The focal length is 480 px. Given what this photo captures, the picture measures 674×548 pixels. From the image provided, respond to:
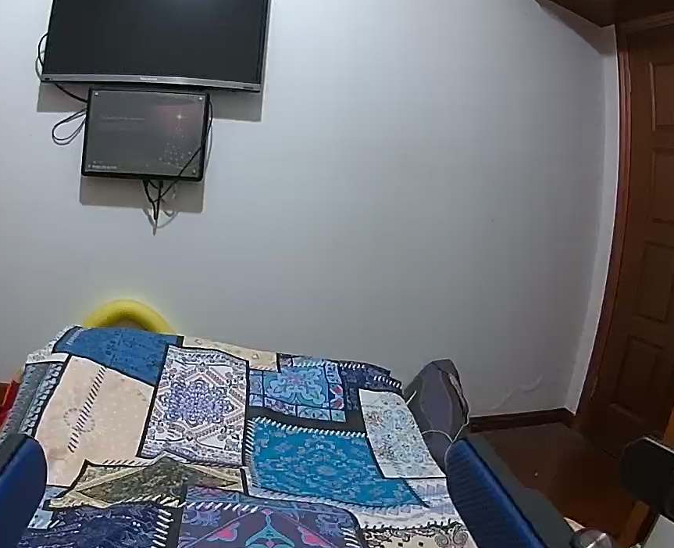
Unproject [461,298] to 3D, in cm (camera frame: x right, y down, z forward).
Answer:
(50.8, 9.2, 190.8)

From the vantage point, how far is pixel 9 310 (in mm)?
1360

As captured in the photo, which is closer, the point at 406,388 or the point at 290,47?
the point at 290,47

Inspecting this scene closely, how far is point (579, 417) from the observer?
2.126 m

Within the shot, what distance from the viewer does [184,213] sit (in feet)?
4.966

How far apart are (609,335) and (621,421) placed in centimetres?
40.2

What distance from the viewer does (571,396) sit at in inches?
87.40

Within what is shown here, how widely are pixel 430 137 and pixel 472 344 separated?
0.856 meters

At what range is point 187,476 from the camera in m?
0.547

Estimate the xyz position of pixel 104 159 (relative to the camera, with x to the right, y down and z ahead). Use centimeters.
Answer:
(-70.7, -36.6, 133.3)

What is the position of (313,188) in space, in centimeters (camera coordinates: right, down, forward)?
(-7.6, -29.6, 163.9)

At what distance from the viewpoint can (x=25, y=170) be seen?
1.313 metres

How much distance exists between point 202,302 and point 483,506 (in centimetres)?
156.5

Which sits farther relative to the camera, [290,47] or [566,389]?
[566,389]

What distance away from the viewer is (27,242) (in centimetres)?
135.2

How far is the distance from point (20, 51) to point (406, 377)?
1889 millimetres

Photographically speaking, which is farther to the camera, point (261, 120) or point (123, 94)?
point (261, 120)

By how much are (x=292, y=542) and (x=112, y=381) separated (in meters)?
0.480

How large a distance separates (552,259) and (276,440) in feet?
5.600

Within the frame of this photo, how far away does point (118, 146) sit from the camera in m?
1.340

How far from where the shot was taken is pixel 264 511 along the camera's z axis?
1.565 feet

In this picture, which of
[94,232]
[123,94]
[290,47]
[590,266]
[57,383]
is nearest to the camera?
[57,383]

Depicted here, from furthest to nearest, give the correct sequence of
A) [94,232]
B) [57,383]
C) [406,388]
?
[406,388]
[94,232]
[57,383]
